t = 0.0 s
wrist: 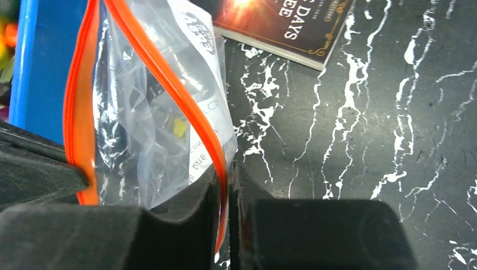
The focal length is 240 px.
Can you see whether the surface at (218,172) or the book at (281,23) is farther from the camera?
book at (281,23)
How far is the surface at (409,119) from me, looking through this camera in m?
0.27
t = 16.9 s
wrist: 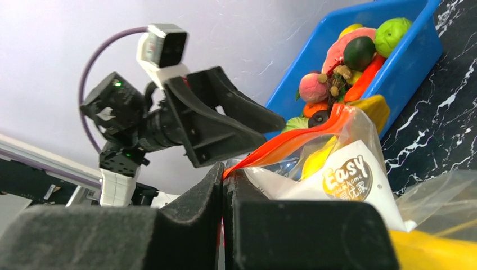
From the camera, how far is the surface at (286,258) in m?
0.03
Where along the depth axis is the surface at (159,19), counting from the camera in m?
0.63
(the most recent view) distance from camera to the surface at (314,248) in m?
0.03
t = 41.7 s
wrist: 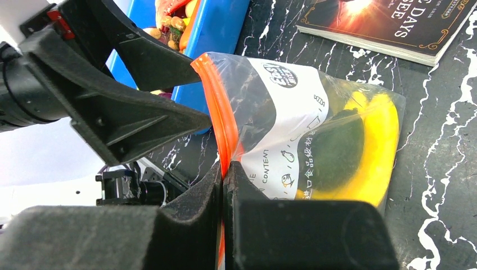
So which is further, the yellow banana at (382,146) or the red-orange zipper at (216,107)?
yellow banana
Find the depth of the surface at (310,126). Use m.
0.16
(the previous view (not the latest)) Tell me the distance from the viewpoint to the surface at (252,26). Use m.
0.69
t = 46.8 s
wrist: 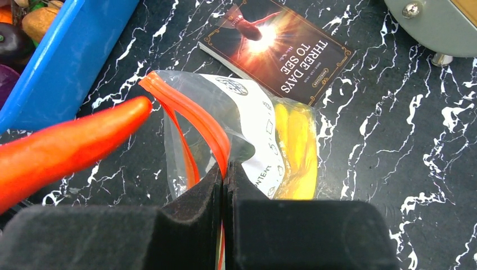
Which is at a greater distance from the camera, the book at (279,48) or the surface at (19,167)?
book at (279,48)
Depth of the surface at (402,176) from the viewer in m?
0.35
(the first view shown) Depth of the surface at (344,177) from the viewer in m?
0.28
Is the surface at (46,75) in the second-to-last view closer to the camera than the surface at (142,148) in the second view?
yes
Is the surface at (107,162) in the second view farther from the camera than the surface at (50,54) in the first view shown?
yes
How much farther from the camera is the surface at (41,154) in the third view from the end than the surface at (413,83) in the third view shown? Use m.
0.40
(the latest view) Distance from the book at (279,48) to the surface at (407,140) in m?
0.24
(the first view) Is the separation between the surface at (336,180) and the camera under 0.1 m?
no
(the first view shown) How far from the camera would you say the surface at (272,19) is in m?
0.30
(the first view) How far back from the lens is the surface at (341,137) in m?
0.29
